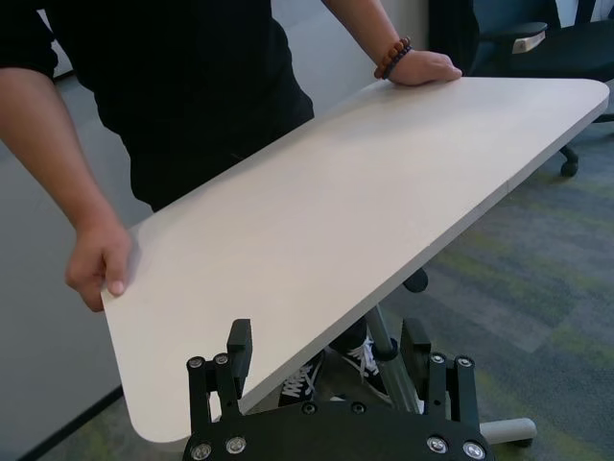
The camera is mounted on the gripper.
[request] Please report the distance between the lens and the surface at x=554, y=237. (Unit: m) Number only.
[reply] 1.285
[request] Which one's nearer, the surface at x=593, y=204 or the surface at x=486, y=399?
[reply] surface at x=486, y=399
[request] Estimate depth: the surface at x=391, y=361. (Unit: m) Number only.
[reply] 0.640
